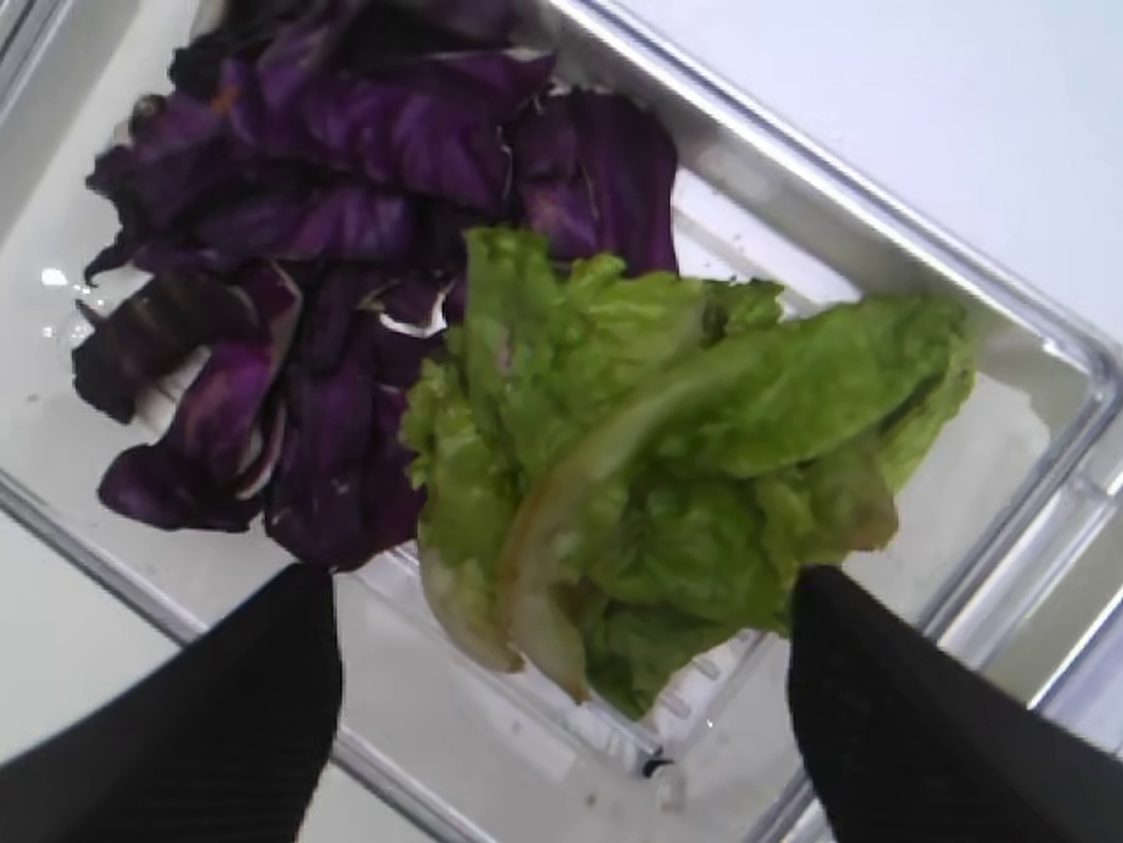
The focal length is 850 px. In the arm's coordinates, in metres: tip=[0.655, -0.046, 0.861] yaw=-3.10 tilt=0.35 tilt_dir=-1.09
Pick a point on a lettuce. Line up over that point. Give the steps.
Lettuce: at (674, 466)
Spot straight below the gripper: (601, 548)
Gap right in the picture: about 0.014 m
Gap up in the picture: about 0.016 m
Picture right, in the arm's axes = (cos(yaw), sin(yaw)) = (cos(-3.10), sin(-3.10)) = (-0.999, -0.042)
Picture up, in the arm's axes = (-sin(yaw), cos(yaw)) = (0.042, -0.999)
Move = gap right * picture right + gap up * picture up = 0.014 * (-0.999, -0.042) + 0.016 * (0.042, -0.999) = (-0.013, -0.017) m
Target = tip + move = (0.655, -0.046) + (-0.013, -0.017) = (0.642, -0.063) m
Length of the move = sqrt((-0.013)^2 + (-0.017)^2) = 0.021 m
Lined up already (within 0.02 m)? 0.021 >= 0.02, so no
